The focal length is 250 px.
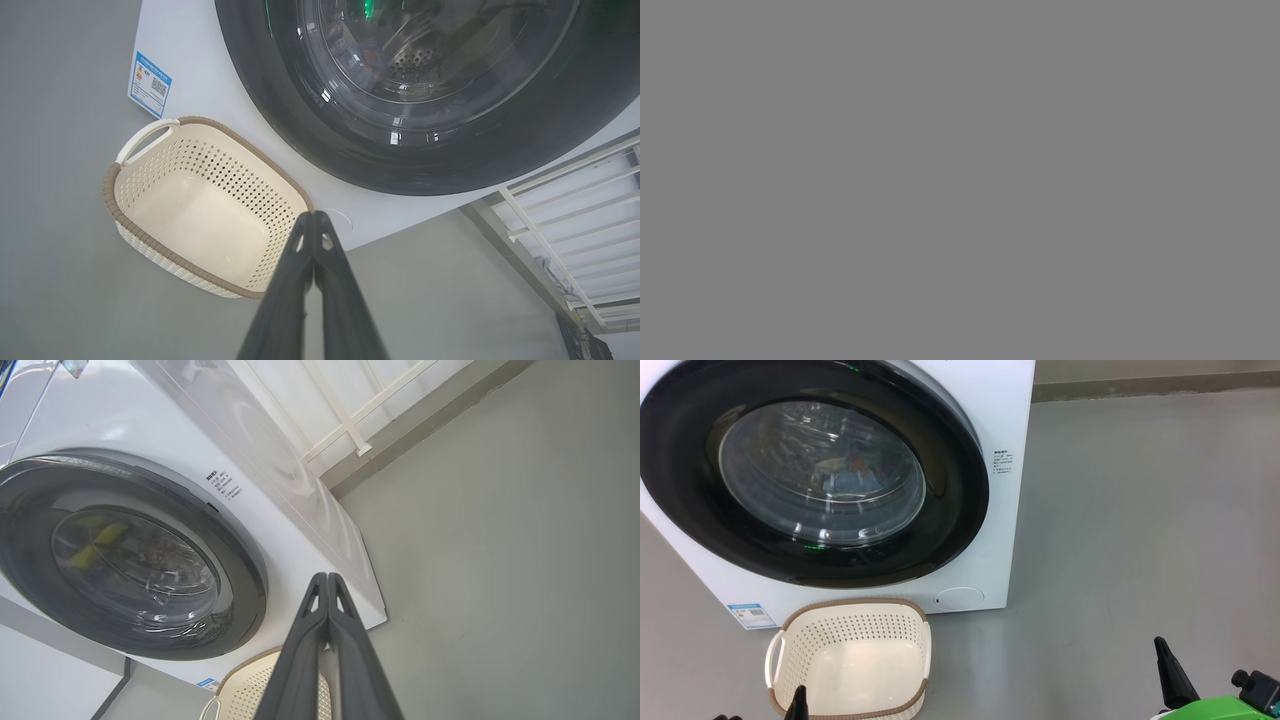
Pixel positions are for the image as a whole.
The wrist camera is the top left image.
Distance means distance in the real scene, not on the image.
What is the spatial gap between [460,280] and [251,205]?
2.993ft

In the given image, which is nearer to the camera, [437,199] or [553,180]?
[437,199]

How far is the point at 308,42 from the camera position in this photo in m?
0.326

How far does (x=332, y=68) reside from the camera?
346 millimetres

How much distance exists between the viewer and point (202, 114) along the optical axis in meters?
0.428

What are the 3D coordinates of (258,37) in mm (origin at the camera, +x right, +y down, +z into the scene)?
(-71, -165, 292)

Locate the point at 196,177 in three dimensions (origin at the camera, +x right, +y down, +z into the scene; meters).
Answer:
(-0.239, 0.006, 0.478)

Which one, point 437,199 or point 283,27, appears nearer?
point 283,27

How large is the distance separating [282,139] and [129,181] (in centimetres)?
22.9

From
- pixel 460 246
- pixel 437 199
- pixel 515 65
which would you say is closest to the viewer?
pixel 515 65

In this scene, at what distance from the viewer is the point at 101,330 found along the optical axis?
0.300 m

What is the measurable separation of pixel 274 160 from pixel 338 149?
0.148m

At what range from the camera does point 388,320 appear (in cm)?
62.3

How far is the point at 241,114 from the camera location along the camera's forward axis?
409 mm

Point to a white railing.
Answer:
[550, 210]

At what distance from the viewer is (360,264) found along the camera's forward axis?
655mm

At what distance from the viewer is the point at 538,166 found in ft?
0.988

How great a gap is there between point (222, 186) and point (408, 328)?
0.603m
